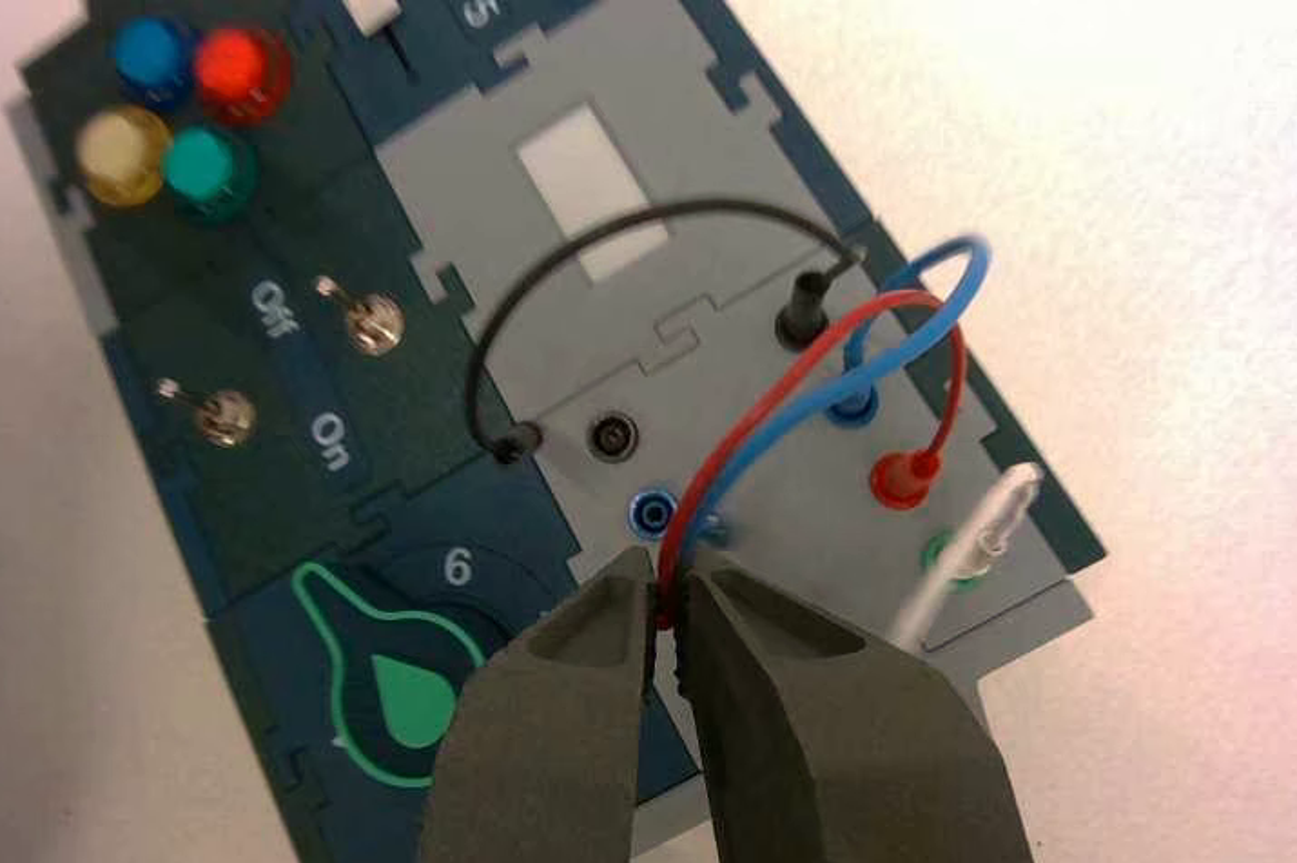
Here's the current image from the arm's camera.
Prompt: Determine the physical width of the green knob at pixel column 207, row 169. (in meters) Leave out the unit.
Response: 0.028

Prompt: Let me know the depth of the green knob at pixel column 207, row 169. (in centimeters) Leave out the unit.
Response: 22.9

